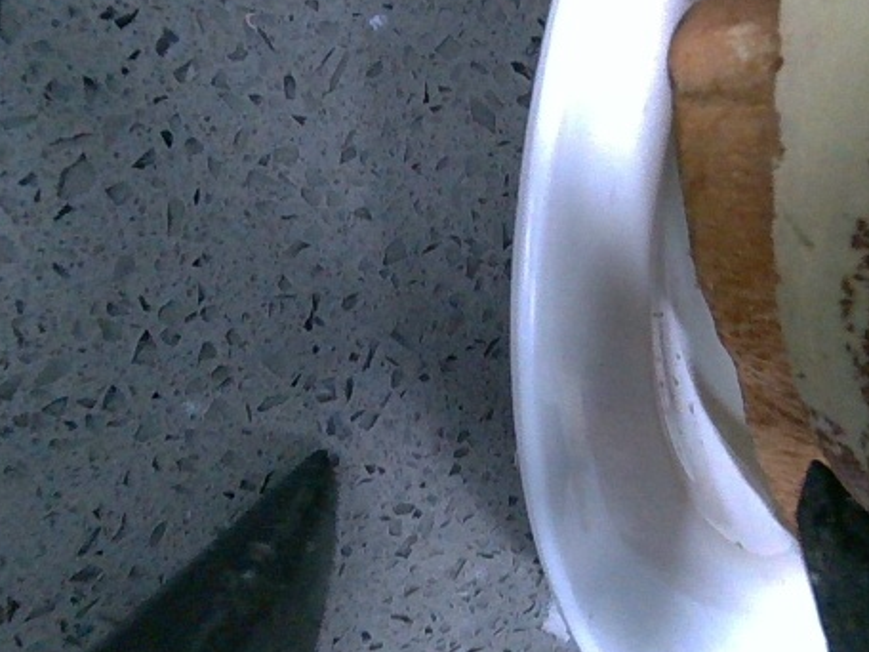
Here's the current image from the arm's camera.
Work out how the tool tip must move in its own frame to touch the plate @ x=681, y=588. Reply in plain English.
To get to the plate: 1.8 cm right, 1.8 cm down and 0.1 cm back.
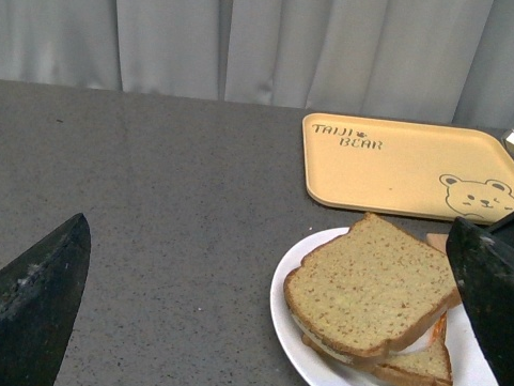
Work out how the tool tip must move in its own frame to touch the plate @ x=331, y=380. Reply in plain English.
To get to the plate @ x=331, y=380: 7.0 cm right, 24.5 cm down and 11.3 cm forward.
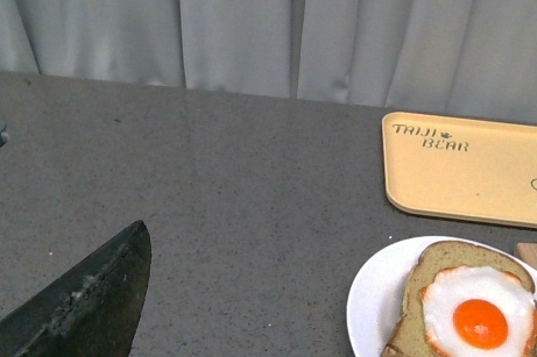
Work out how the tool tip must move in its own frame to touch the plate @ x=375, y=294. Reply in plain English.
To get to the plate @ x=375, y=294: 5.7 cm right, 24.1 cm down and 20.8 cm forward.
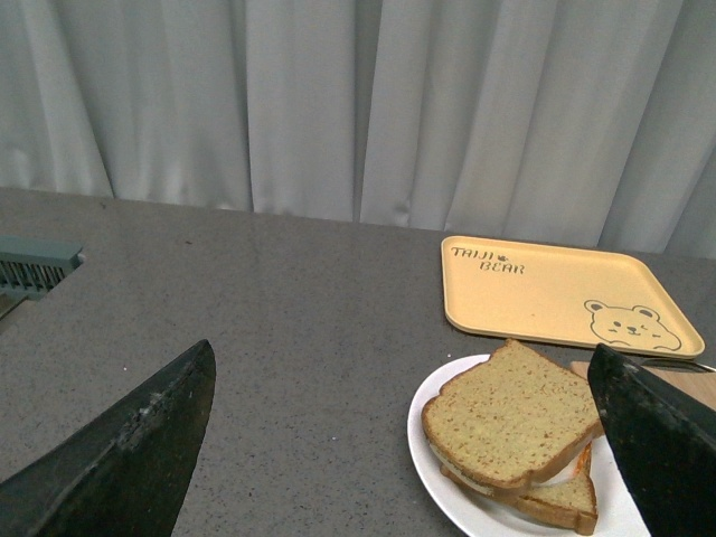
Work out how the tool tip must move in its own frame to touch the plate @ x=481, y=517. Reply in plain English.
To get to the plate @ x=481, y=517: 8.1 cm right, 24.9 cm down and 11.3 cm forward.
